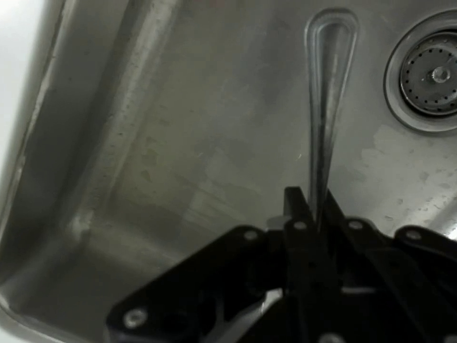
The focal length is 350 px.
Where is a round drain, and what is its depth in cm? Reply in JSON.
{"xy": [442, 79], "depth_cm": 33.9}
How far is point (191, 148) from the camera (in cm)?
37.4
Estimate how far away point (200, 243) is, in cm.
42.0
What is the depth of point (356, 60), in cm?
33.4
